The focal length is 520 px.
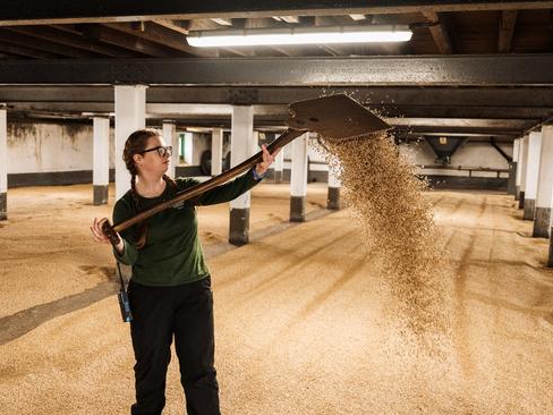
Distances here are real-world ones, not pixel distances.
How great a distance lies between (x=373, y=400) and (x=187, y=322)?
5.56ft

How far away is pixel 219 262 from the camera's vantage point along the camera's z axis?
7.55 metres

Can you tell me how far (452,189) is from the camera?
83.8 ft

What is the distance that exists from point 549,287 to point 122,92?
19.9 ft

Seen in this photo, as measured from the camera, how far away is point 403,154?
12.3ft

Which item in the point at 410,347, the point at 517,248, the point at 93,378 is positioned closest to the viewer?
the point at 93,378

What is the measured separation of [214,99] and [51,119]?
41.4ft

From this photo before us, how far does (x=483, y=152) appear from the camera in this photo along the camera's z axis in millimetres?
26859

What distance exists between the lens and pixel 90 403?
10.6ft

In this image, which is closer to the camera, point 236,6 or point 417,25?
point 236,6

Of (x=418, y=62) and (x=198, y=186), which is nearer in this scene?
(x=198, y=186)

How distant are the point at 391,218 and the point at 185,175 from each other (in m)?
23.4

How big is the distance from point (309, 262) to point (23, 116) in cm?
1297

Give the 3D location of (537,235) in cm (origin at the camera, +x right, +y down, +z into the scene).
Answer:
(562, 60, 1109)

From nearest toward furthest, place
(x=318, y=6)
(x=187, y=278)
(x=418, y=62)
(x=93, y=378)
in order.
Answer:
(x=187, y=278), (x=318, y=6), (x=93, y=378), (x=418, y=62)

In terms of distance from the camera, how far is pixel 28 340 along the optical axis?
425 cm

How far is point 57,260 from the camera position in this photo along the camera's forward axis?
7.02 meters

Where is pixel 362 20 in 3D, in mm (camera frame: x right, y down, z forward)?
(750, -1633, 4520)

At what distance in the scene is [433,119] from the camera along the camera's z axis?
12359 mm

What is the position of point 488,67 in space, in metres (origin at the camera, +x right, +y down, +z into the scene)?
(2.18, -1.44, 5.30)

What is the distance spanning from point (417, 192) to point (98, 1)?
8.08 feet

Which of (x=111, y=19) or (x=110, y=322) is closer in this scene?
(x=111, y=19)

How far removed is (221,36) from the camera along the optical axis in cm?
465
